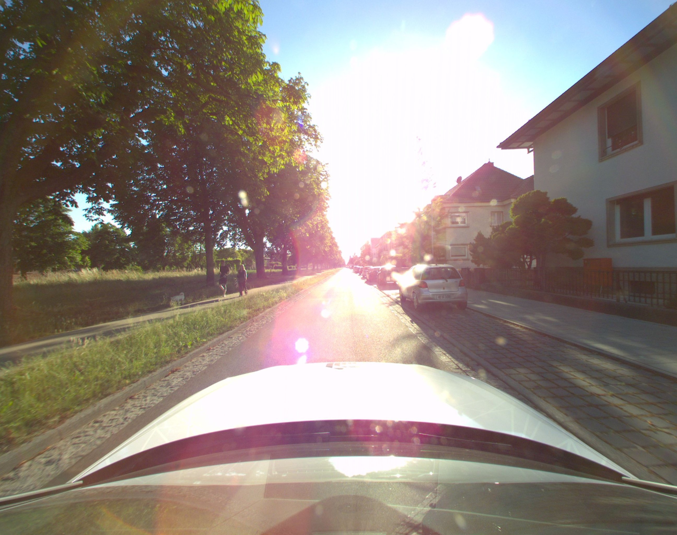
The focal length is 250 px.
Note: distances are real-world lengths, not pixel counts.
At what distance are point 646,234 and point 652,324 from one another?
513 cm

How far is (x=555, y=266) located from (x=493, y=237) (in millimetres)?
3311

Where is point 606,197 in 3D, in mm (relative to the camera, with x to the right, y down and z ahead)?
(9591, -2448, 9218)

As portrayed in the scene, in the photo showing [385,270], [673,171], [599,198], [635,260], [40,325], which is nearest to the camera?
[40,325]

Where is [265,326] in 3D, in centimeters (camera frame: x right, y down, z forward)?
(-199, 153, 648)

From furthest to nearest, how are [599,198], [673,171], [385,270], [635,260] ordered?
[385,270], [599,198], [635,260], [673,171]

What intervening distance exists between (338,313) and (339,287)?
948 cm

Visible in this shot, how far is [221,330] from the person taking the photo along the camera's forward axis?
593 centimetres

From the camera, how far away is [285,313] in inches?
328

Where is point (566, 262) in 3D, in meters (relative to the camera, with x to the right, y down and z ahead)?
(9.74, -0.16, 11.02)

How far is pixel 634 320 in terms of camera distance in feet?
18.1

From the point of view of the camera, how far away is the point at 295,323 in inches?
269

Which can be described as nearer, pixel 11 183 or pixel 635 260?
pixel 11 183

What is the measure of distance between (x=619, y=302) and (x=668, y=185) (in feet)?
12.2

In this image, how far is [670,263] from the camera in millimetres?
7500

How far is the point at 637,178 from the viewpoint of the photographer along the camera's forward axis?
27.0 ft

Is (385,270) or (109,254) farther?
(109,254)

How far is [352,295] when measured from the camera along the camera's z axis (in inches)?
499

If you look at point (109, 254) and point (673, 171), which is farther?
point (109, 254)

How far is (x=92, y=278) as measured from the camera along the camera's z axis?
18.2 meters

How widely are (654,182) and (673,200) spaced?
87 centimetres

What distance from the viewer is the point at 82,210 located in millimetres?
10405

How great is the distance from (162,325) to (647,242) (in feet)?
44.9
